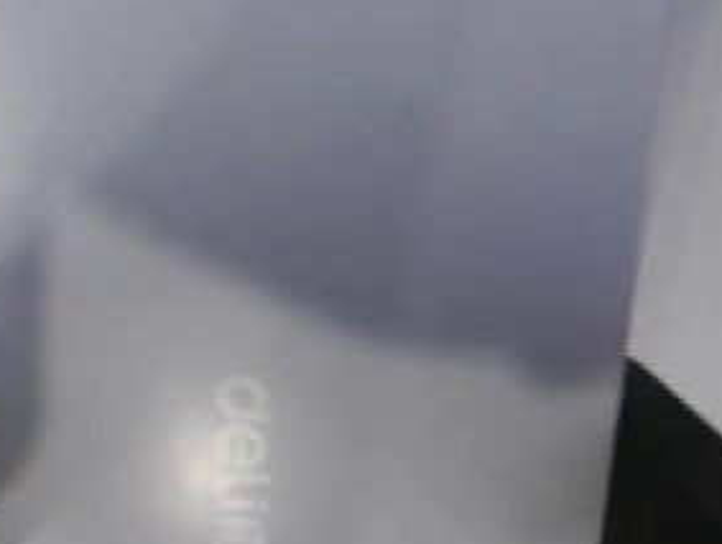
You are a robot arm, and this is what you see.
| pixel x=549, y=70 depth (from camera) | 92 mm |
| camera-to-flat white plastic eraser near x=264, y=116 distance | 92 mm |
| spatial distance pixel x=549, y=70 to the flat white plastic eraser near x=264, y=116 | 21 mm |
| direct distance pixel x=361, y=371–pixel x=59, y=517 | 29 mm |
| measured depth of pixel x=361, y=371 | 102 mm |
